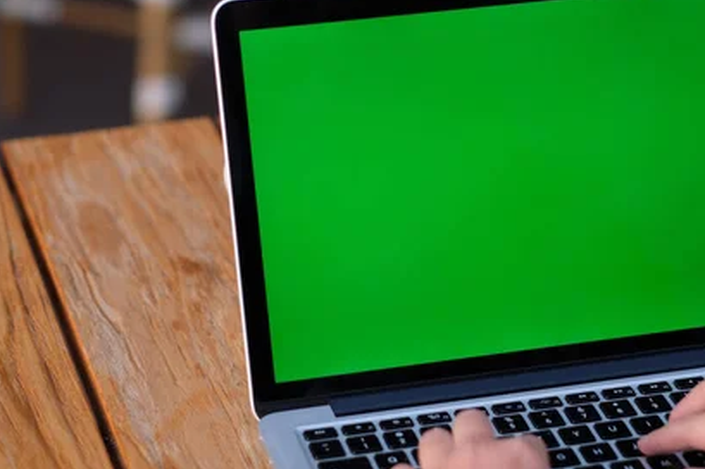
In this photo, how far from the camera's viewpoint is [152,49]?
4.79m

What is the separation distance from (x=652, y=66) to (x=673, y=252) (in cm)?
13

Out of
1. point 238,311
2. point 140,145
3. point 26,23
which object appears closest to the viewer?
point 238,311

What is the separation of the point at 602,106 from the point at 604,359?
168 millimetres

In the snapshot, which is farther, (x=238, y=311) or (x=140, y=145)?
(x=140, y=145)

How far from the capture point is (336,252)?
177cm

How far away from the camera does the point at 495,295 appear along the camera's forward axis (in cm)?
180

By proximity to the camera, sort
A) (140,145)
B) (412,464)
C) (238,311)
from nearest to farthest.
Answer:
(412,464) → (238,311) → (140,145)

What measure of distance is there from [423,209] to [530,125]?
0.31 ft

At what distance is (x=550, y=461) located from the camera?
64.2 inches

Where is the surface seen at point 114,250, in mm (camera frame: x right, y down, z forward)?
(-181, 12, 2102)

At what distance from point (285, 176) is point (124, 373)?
0.62 ft

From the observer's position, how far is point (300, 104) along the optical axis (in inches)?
68.9

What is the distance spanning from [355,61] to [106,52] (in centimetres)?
431

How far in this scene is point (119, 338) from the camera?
6.26 ft

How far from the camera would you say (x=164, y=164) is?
2.33m

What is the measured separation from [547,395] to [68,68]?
13.9 ft

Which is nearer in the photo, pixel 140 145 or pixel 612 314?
pixel 612 314

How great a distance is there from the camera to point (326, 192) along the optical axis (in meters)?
1.76

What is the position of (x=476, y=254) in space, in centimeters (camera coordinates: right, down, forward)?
(8, 1, 180)

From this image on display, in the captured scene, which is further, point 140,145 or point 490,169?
point 140,145

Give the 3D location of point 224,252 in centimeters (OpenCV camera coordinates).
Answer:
(-10, 1, 211)

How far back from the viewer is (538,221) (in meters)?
1.82
